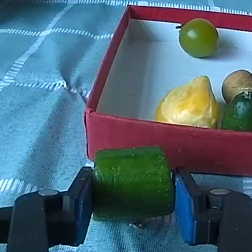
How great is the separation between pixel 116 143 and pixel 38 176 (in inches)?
1.84

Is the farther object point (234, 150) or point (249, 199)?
point (234, 150)

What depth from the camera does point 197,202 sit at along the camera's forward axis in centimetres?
10.8

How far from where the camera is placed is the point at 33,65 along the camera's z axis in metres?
0.296

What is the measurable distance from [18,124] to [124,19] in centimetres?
14.2

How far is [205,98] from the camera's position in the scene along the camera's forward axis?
0.211m

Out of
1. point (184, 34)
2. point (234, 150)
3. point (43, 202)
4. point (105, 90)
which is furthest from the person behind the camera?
point (184, 34)

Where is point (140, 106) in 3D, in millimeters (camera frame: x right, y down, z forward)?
(10, -14, 256)

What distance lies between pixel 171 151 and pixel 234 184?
42 millimetres

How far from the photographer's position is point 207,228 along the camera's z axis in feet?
0.333

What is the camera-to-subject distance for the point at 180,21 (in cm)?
34.0

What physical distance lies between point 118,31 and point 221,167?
5.85 inches

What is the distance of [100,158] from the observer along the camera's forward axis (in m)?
0.151

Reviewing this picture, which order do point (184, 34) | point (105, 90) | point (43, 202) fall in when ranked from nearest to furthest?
1. point (43, 202)
2. point (105, 90)
3. point (184, 34)

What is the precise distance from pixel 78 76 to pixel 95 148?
0.101 metres

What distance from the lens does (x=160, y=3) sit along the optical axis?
0.435 metres

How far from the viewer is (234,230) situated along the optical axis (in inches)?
3.27

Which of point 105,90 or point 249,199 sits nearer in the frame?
point 249,199

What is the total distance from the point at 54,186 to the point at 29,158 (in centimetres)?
2.3

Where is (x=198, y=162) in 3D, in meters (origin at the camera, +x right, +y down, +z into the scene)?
(0.039, 0.020, 0.196)

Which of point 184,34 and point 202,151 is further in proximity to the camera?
point 184,34

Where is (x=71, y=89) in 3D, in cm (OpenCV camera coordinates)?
(-4.1, -2.7, 27.1)

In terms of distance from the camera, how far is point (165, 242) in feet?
0.547
